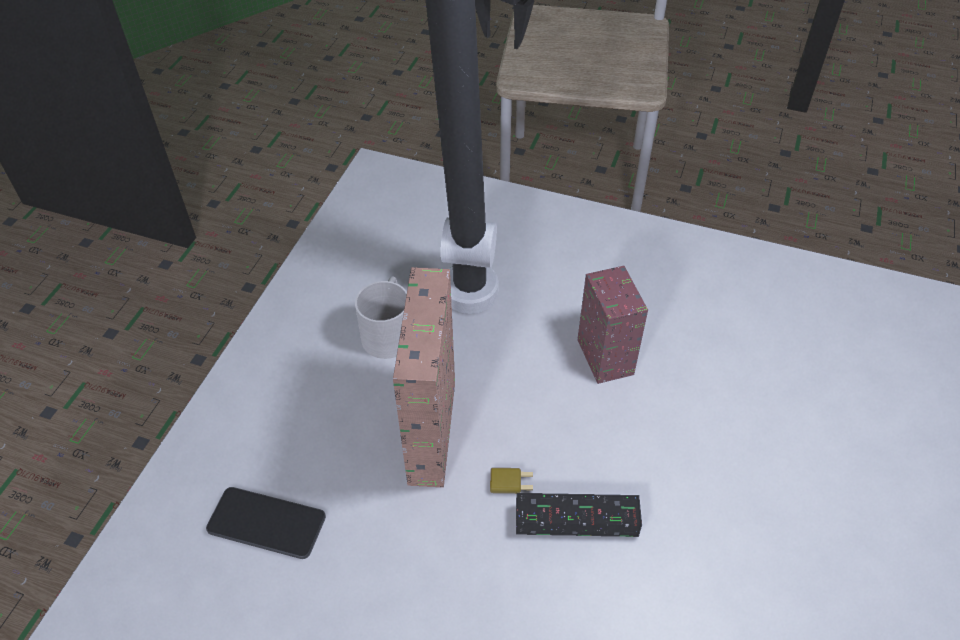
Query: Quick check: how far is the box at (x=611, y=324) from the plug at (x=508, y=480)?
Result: Roughly 0.27 m.
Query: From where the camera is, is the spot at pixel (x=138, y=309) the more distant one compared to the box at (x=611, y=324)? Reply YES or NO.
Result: YES.
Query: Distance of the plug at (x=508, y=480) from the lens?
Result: Roughly 1.30 m.
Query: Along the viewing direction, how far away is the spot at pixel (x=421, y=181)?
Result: Roughly 1.74 m.
